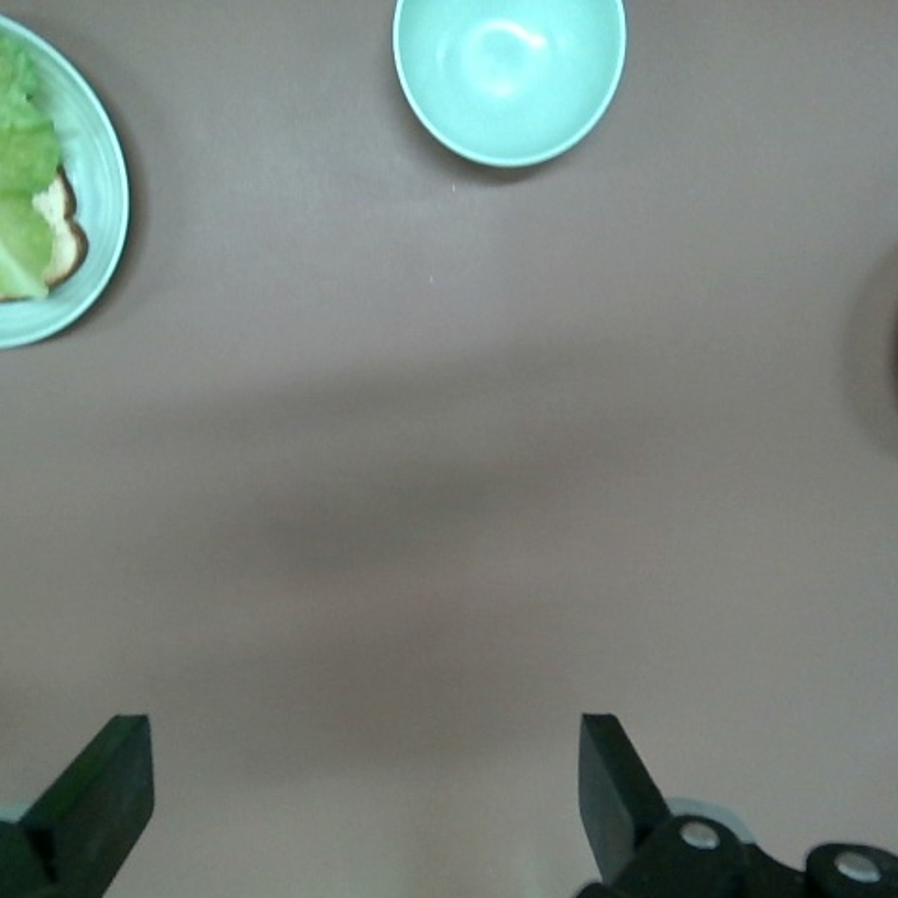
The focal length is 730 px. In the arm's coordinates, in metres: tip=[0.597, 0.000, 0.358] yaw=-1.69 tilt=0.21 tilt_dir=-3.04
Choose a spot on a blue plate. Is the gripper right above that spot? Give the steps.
Blue plate: at (509, 79)
Where the gripper would land: (374, 398)
Gap right in the image ≈ 0.095 m
Gap up in the image ≈ 0.206 m
Image right, in the arm's axes = (cos(yaw), sin(yaw)) = (cos(-1.69), sin(-1.69)) = (-0.119, -0.993)
Image up, in the arm's axes = (-sin(yaw), cos(yaw)) = (0.993, -0.119)
Move = gap right * image right + gap up * image up = 0.095 * (-0.119, -0.993) + 0.206 * (0.993, -0.119) = (0.193, -0.119) m
Goal = tip + move = (0.597, 0.000) + (0.193, -0.119) = (0.790, -0.119) m
Length of the move = sqrt(0.193^2 + (-0.119)^2) = 0.227 m
Lined up (within 0.02 m)? 0.227 >= 0.02, so no
